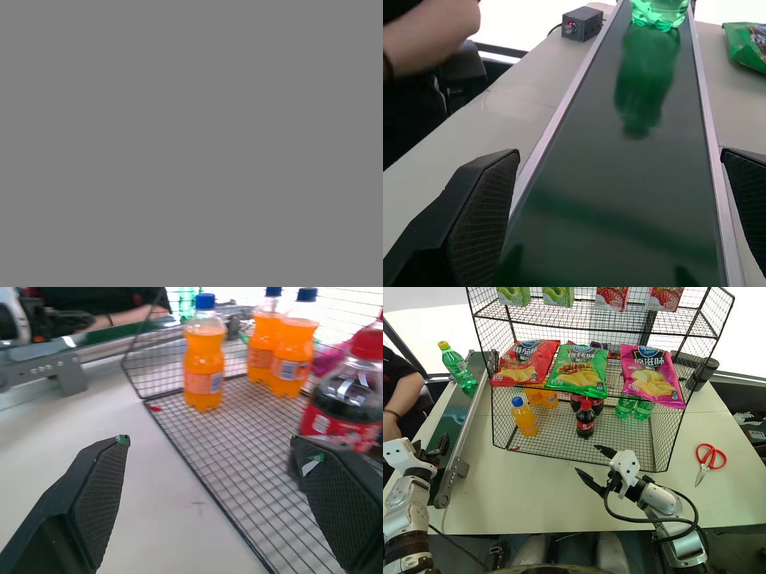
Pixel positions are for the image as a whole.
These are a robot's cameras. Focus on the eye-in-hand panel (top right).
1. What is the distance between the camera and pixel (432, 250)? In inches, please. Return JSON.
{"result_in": 2.3}
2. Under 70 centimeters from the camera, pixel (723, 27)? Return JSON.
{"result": true}
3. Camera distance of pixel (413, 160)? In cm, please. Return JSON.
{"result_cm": 24.5}
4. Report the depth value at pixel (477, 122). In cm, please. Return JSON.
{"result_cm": 28.8}
